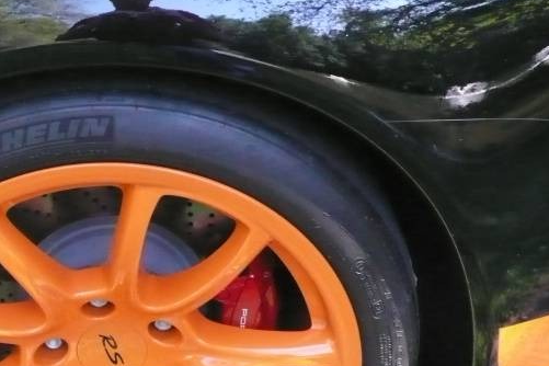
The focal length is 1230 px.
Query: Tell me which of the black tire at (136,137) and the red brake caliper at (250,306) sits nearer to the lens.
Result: In the depth comparison of the black tire at (136,137) and the red brake caliper at (250,306), the closer one is the black tire.
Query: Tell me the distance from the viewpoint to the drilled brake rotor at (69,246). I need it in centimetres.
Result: From where the picture was taken, the drilled brake rotor at (69,246) is about 137.7 centimetres away.
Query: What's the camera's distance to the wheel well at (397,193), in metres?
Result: The range from the camera to the wheel well at (397,193) is 1.320 metres.
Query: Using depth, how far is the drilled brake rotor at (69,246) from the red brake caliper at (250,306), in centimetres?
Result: Taking depth into account, the drilled brake rotor at (69,246) and the red brake caliper at (250,306) are 24.6 centimetres apart.
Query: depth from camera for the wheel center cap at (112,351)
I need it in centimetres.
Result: The range from the camera to the wheel center cap at (112,351) is 137.6 centimetres.
